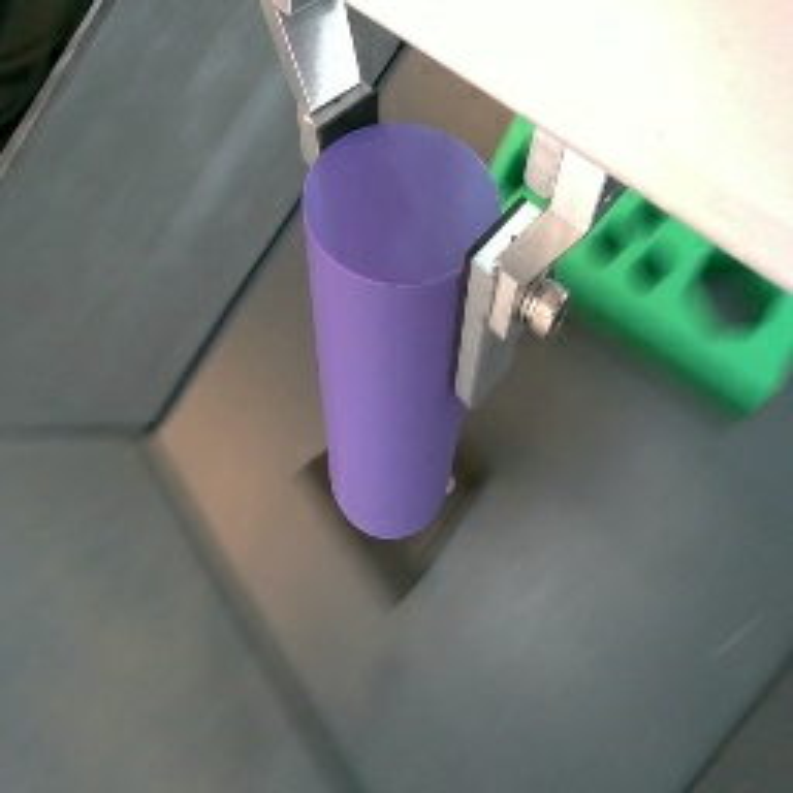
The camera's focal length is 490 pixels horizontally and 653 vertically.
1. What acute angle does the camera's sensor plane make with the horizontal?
21 degrees
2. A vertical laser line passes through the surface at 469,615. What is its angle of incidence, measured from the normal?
0 degrees
